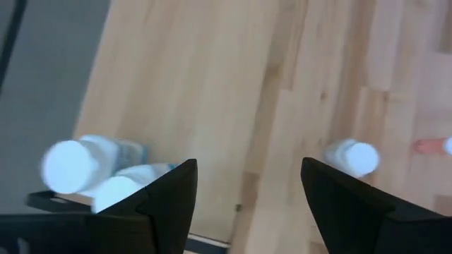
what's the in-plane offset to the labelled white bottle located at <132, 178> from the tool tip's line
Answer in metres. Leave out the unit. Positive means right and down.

-0.08, +0.04

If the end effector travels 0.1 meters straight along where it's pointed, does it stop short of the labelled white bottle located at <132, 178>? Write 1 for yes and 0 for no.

0

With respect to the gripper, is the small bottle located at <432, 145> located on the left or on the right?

right

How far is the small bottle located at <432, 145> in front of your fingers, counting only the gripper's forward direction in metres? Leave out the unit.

0.21

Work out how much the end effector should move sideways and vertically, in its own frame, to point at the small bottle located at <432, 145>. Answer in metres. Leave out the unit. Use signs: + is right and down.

+0.29, +0.08

